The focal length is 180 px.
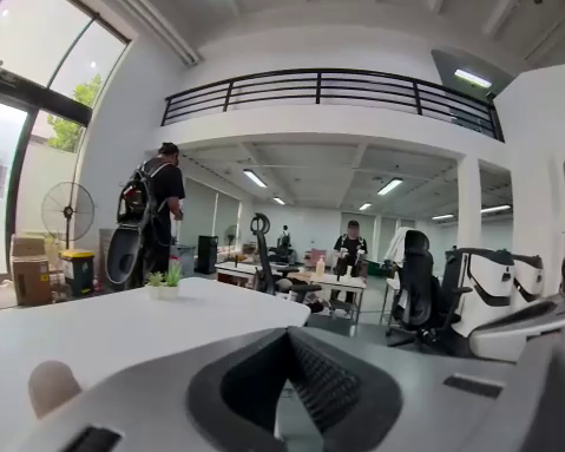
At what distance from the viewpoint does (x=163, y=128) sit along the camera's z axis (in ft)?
9.947

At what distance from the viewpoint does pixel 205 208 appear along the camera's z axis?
5.334 m

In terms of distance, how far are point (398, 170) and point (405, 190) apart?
1.280 meters

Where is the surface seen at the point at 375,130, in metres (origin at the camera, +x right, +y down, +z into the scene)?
(1.261, -1.336, 2.149)

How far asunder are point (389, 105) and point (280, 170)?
2.897 meters

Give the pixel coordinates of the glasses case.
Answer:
[54, 388]

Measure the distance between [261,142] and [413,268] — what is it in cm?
314.4

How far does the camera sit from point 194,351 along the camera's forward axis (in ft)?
0.990

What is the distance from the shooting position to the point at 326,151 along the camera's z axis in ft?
10.812

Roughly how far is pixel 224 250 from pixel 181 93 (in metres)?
4.423

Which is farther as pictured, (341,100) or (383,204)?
(383,204)

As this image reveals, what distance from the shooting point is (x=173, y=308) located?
48.7 centimetres

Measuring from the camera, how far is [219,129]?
2700 mm

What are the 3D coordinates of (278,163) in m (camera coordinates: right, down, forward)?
(-0.087, -1.515, 4.215)

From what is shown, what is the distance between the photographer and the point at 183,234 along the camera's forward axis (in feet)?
14.689

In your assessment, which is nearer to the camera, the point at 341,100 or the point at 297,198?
the point at 341,100

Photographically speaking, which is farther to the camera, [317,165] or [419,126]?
[317,165]

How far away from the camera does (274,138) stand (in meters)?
2.660
